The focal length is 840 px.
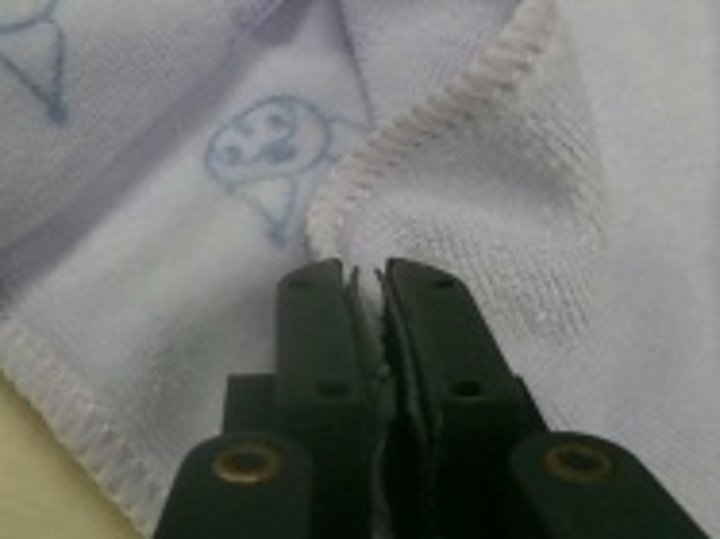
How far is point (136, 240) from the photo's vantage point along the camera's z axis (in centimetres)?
10.0

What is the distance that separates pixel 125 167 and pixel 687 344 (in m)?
0.083

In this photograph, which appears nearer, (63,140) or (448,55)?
(63,140)

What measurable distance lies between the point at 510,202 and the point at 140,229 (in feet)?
0.165

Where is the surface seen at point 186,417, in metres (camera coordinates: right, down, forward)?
(-0.020, 0.017, 0.092)

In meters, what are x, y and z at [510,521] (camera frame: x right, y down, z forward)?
(0.012, 0.020, 0.068)

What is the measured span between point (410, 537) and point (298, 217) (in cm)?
4.6

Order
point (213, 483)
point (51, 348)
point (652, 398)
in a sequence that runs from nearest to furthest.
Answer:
point (213, 483), point (51, 348), point (652, 398)

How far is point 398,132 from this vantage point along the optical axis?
0.113m

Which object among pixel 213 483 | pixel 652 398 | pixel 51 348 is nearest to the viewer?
pixel 213 483

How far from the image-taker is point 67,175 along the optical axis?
9.2 centimetres

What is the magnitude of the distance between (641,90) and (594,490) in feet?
0.350

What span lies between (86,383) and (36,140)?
0.088ft

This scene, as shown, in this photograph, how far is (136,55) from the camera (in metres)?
0.096

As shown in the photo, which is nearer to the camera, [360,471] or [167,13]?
[360,471]

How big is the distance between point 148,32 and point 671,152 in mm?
95

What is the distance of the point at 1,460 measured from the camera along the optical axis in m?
0.086

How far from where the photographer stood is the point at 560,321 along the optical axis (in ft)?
0.367

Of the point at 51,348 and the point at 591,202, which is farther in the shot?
the point at 591,202

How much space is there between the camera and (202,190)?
0.109 m

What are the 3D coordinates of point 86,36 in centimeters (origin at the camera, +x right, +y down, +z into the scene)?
(-3.0, -2.6, 9.1)

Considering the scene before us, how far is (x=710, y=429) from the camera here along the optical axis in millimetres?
116

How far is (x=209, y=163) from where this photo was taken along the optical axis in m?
0.111
